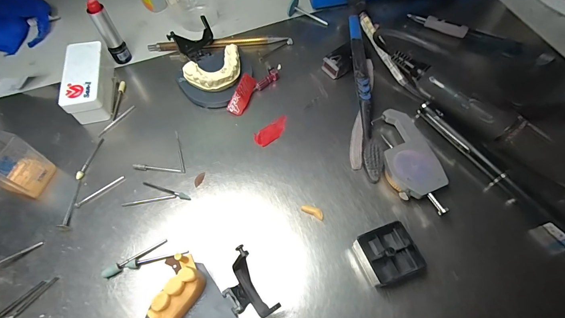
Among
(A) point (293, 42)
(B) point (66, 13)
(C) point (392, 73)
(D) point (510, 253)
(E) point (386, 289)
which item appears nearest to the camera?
(E) point (386, 289)

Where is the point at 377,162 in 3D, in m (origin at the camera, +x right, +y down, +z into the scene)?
(0.074, 0.003, 0.245)

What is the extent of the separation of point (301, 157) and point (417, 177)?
89mm

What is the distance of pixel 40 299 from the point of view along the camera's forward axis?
196 millimetres

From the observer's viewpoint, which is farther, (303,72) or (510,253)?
(303,72)

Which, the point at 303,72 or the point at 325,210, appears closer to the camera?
the point at 325,210

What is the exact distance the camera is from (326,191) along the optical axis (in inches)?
9.53

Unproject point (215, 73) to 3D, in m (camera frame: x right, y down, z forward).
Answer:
(-0.063, -0.078, 0.279)

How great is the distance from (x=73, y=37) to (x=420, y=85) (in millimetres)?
387

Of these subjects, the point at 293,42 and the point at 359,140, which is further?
the point at 293,42

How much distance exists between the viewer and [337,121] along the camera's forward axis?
0.914ft

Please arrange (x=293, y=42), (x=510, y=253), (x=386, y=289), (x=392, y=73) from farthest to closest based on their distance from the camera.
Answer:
(x=293, y=42) → (x=392, y=73) → (x=510, y=253) → (x=386, y=289)

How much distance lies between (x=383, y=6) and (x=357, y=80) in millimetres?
132

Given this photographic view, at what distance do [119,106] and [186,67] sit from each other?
81 millimetres

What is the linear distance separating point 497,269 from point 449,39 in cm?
22.8

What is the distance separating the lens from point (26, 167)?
0.22 meters

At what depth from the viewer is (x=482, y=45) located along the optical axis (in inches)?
12.55

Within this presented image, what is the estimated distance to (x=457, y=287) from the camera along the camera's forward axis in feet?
0.69

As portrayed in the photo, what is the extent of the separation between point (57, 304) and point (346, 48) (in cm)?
31.6

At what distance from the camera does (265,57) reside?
0.32 metres

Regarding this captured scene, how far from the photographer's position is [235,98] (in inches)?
10.91

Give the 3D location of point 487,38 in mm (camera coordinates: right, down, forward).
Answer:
(196, -116, 314)

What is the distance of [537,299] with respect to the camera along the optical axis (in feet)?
0.72
